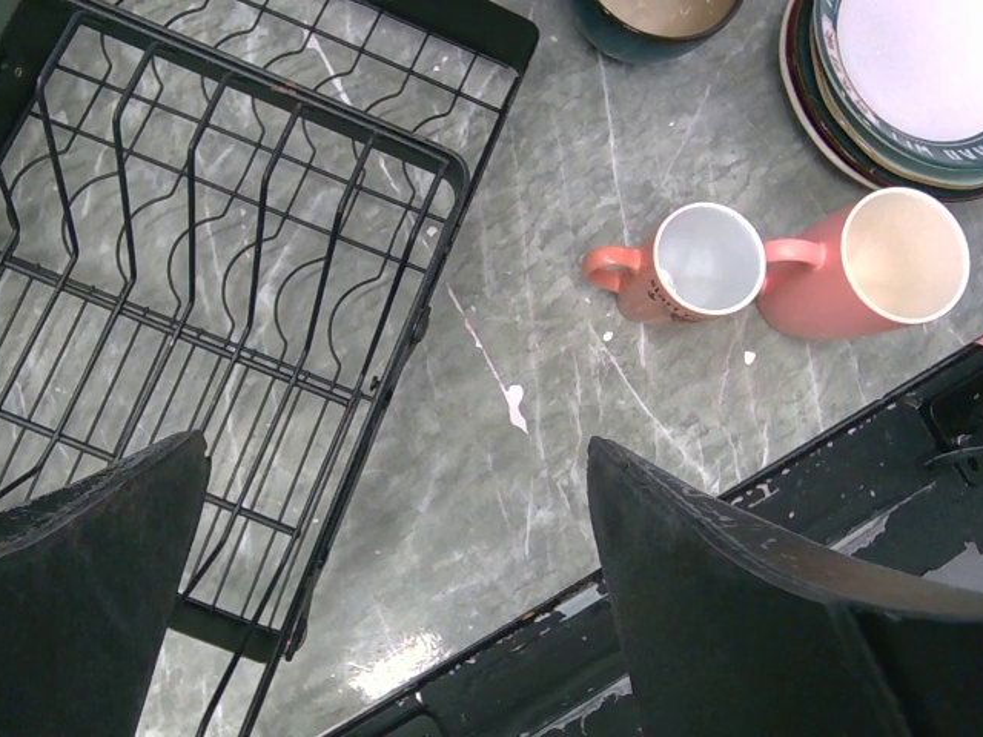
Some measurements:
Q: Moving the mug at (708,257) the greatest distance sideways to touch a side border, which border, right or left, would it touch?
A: left
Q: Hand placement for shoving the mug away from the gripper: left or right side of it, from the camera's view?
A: left
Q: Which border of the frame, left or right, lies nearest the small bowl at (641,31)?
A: right
